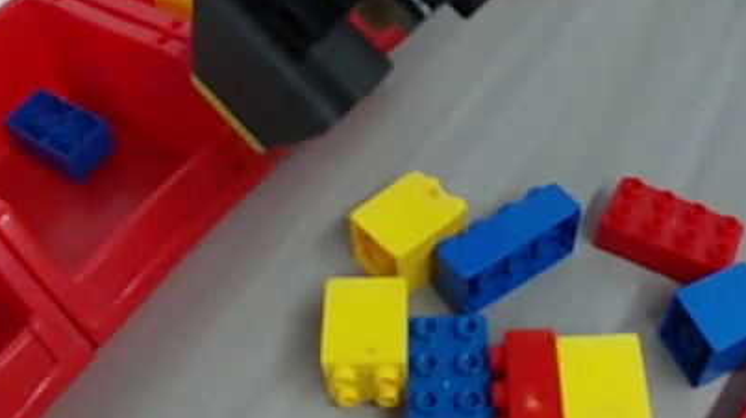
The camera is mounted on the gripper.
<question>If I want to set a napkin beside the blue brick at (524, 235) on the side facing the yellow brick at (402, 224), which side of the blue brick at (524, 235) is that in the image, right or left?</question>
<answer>Left</answer>
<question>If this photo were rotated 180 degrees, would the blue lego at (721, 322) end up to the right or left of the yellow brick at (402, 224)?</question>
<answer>Left</answer>
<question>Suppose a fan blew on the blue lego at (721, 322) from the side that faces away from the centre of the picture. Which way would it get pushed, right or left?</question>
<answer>Left</answer>
